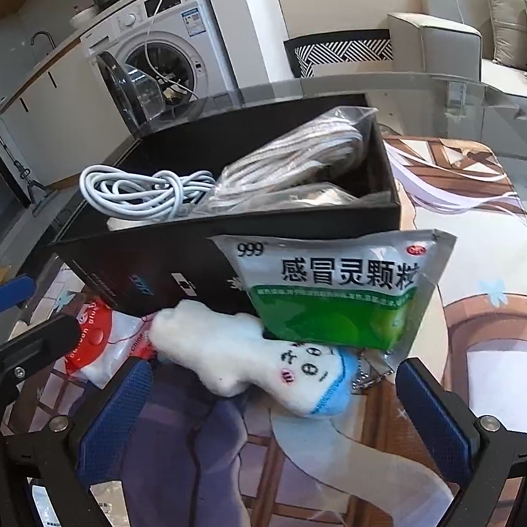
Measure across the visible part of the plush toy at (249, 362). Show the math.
Physical size ≈ 3.1 cm
Edge pixels: (242, 392), (260, 321)
Apparent size = √((260 - 242)² + (392 - 321)²) = 73 px
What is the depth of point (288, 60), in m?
1.157
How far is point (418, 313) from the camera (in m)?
0.105
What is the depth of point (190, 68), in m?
0.897
